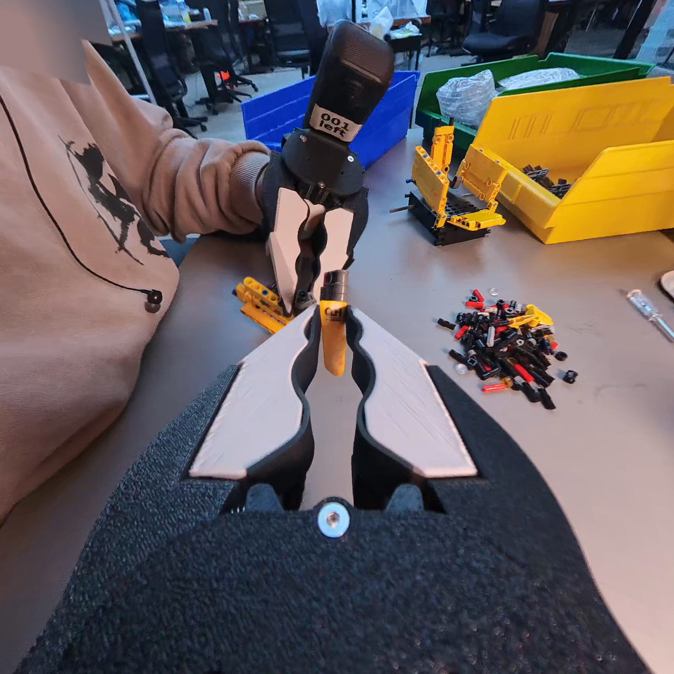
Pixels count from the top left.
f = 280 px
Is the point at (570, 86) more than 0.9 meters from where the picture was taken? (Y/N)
N.
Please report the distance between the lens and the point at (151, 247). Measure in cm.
Roughly 29.9 centimeters.
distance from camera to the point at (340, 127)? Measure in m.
Roughly 0.229 meters.
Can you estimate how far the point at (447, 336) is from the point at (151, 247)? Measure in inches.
Roughly 12.3 inches.
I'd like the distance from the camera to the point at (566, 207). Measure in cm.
Roughly 28.8 centimeters.
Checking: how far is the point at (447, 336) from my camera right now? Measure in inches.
Roughly 10.0 inches.
